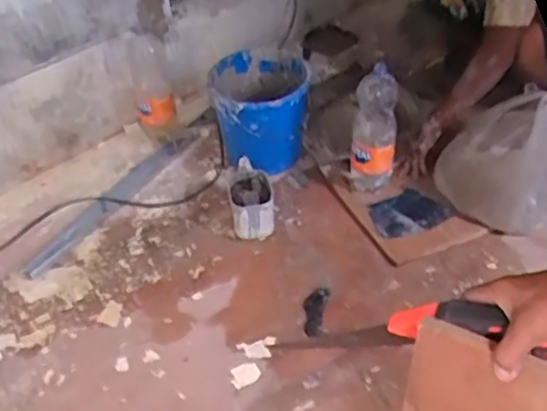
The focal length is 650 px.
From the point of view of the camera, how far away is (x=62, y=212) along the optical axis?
1.765m

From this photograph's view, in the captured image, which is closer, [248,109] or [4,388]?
[4,388]

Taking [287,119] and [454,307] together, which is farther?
[287,119]

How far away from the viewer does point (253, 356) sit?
4.576 feet

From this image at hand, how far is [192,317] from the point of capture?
148.2 cm

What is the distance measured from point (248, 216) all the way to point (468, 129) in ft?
1.985

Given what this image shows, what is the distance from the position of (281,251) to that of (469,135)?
564 mm

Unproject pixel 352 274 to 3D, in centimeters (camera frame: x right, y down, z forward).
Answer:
(19.1, 16.8, 158.1)

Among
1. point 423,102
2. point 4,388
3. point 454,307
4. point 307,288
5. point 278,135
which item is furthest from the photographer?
point 423,102

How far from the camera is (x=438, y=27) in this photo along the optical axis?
2.151 m

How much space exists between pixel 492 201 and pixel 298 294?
20.45 inches

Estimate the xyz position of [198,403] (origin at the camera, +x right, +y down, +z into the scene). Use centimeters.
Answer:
(-15.2, 40.1, 132.8)

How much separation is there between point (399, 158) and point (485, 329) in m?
1.235

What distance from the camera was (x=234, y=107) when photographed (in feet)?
5.727

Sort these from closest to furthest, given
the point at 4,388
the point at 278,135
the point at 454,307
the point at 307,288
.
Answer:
the point at 454,307
the point at 4,388
the point at 307,288
the point at 278,135

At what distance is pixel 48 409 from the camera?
132.0 cm

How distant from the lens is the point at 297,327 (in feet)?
4.784

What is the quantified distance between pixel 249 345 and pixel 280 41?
1260mm

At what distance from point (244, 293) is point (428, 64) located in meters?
1.043

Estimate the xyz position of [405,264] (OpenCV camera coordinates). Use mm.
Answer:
(322, 144, 1586)

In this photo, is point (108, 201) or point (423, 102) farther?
point (423, 102)

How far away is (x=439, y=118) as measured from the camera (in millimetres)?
1727

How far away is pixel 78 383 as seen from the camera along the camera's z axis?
1.359m
